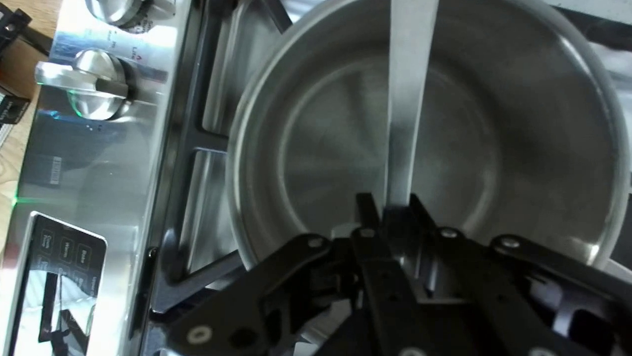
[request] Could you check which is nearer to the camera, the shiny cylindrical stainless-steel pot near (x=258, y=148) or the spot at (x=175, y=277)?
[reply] the shiny cylindrical stainless-steel pot near (x=258, y=148)
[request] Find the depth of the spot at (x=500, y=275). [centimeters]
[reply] 9.8 centimeters
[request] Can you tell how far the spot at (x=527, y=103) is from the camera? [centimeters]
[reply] 19.4 centimeters
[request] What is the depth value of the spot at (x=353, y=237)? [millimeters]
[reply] 127 millimeters
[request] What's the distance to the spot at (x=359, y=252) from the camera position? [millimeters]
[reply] 116 millimeters
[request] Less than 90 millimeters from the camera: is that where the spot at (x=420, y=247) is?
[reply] no
